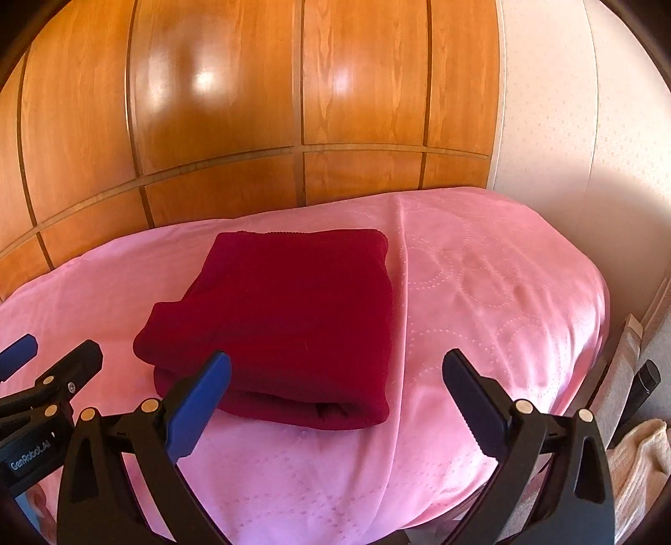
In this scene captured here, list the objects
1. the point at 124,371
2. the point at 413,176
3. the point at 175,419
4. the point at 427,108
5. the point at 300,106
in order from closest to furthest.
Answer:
the point at 175,419 < the point at 124,371 < the point at 300,106 < the point at 427,108 < the point at 413,176

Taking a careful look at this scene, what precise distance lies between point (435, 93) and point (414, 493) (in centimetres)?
81.8

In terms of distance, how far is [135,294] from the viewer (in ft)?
1.076

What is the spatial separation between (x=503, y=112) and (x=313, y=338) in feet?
3.109

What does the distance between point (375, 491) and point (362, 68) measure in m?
0.721

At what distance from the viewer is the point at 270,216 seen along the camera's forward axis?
51.7 centimetres

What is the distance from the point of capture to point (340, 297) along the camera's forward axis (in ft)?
0.786

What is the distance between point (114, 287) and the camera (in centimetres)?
33.9

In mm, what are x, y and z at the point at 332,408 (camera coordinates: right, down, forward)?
(-1, 99, 179)

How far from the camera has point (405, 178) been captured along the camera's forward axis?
68.6 centimetres

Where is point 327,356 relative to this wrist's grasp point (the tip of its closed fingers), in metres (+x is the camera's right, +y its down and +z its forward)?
(-0.006, 0.021, 0.056)

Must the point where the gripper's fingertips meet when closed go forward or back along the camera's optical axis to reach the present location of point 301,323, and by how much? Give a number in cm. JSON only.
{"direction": "forward", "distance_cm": 8.3}

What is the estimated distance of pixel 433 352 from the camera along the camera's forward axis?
9.67 inches

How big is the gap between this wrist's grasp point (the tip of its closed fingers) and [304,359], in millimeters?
60

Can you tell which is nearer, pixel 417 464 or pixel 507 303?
pixel 417 464

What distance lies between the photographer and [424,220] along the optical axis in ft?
1.656

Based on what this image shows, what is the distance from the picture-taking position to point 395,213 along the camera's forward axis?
1.714 feet

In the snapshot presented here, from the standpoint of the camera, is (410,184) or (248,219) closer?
(248,219)

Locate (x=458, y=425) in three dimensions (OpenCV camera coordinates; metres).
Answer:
(0.109, 0.128, 0.180)

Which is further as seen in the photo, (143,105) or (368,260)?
(143,105)

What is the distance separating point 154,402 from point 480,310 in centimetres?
34.2

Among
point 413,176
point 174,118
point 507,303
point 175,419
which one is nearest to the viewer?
point 175,419

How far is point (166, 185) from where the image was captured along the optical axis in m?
0.467

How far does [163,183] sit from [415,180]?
674 mm

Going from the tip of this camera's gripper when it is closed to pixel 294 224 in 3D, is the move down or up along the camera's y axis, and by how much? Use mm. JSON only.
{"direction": "up", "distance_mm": 139}

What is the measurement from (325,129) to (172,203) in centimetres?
39.3

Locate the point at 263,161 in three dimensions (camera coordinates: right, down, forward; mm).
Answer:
(-158, -265, 529)
